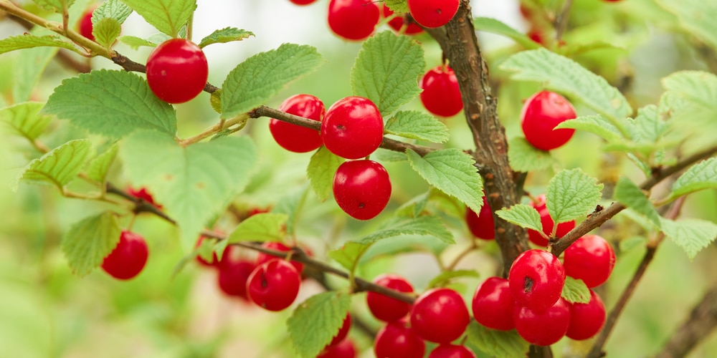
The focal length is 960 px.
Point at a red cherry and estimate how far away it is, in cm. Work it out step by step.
Position in the image: (177, 71)
Opposite edges: (170, 102), (183, 39)
Apparent size = sqrt((183 - 170)**2 + (102 - 39)**2) = 64 px
Real size ~ 1.3 cm
Distance = focal length * real size / apparent size = 960 * 1.3 / 64 = 19.5 cm
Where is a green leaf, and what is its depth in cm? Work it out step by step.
Position in the image: (190, 175)
Opposite edges: (124, 165), (246, 184)
Apparent size = sqrt((246 - 124)**2 + (184 - 165)**2) = 123 px
Real size ~ 2.2 cm
Distance = focal length * real size / apparent size = 960 * 2.2 / 123 = 17.2 cm
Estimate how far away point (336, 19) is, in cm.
25.4
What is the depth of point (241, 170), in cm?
17.1
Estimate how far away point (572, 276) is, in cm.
22.6
